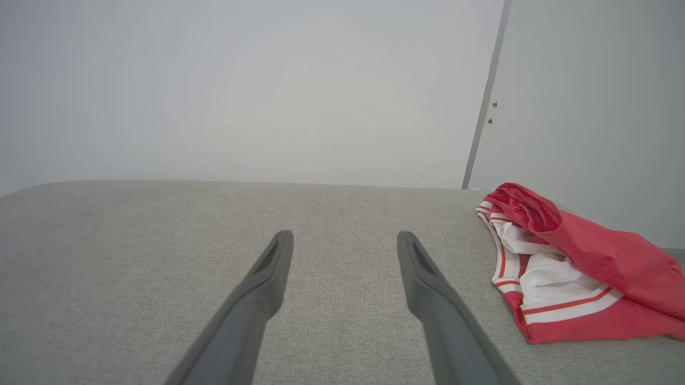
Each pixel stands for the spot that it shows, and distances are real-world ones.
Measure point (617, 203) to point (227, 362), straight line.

105.7 cm

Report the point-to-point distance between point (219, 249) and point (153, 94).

51.7 cm

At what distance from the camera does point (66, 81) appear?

58.7 cm

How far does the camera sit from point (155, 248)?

29.6 cm

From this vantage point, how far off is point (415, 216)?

36.0 cm

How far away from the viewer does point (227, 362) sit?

6.0 cm

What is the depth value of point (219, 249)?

29.3 cm

